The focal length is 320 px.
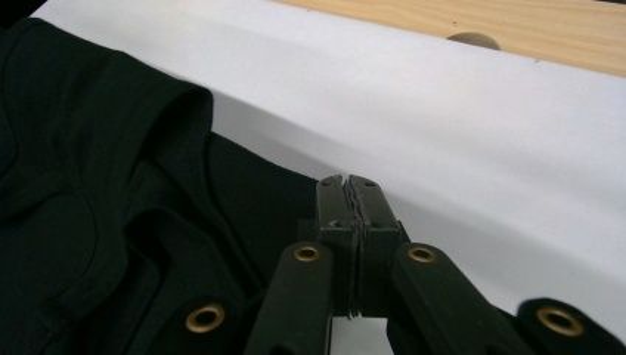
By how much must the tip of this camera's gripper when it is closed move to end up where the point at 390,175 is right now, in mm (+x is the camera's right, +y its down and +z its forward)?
(42, -8, 98)

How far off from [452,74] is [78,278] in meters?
0.30

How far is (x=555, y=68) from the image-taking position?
21.7 cm

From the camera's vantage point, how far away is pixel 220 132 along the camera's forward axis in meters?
0.26

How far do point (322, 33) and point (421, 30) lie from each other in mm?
91

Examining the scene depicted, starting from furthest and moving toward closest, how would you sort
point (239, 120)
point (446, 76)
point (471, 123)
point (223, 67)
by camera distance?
point (223, 67), point (239, 120), point (446, 76), point (471, 123)

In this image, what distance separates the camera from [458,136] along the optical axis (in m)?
0.21

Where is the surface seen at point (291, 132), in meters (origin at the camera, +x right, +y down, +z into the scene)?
(-0.016, -0.034, 0.246)

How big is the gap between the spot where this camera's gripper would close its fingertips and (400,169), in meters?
0.11

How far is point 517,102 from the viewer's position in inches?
8.33

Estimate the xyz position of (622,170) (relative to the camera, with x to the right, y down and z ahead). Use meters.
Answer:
(0.171, -0.004, 0.177)

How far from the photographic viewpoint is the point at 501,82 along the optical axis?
0.728ft

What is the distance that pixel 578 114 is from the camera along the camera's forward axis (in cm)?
19.8

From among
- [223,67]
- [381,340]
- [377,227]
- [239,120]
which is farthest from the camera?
[223,67]

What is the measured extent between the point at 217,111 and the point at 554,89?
0.819 ft

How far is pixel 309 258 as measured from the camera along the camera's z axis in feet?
0.23

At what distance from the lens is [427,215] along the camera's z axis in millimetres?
193

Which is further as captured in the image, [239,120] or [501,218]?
[239,120]

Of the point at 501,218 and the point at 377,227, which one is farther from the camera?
the point at 501,218

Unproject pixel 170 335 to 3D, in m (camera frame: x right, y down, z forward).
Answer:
(-0.022, 0.025, 0.051)

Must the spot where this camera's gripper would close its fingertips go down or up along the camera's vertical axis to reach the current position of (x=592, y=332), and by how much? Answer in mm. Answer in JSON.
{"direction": "down", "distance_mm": 19}

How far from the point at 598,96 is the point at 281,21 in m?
0.26

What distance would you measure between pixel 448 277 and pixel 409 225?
0.439ft

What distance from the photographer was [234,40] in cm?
31.6

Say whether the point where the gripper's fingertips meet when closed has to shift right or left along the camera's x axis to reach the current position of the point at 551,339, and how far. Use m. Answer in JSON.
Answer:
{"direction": "right", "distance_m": 0.029}

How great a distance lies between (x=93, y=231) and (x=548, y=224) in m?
0.29

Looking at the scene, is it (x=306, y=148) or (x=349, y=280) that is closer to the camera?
(x=349, y=280)
